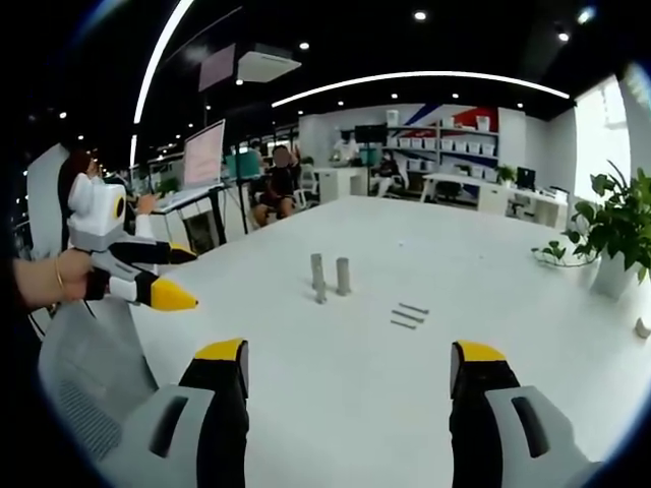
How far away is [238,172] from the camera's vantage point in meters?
1.660

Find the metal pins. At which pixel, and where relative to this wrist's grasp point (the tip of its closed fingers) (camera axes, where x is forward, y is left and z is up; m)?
(343, 276), offset (0.228, -0.003, 0.016)

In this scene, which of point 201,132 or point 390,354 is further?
point 201,132

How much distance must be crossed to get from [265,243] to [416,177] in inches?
201.40

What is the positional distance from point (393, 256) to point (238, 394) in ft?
1.468

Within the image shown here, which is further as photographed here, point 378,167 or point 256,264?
point 378,167

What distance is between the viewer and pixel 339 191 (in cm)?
364.4

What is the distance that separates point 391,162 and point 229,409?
17.418 ft

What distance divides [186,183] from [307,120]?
19.570 feet

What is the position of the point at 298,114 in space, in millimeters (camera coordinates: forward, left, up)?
(5463, 1203, 3988)

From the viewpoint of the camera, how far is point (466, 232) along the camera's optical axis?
0.634m

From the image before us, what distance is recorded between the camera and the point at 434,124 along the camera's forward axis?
14.513 feet

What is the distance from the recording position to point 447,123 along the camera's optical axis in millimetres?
4135

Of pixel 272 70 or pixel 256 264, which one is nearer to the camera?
pixel 256 264

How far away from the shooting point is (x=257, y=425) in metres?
0.152

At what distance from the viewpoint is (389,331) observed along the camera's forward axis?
280mm

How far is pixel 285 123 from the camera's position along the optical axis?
18.445ft

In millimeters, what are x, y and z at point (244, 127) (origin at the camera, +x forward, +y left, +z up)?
(1577, 842, 1078)
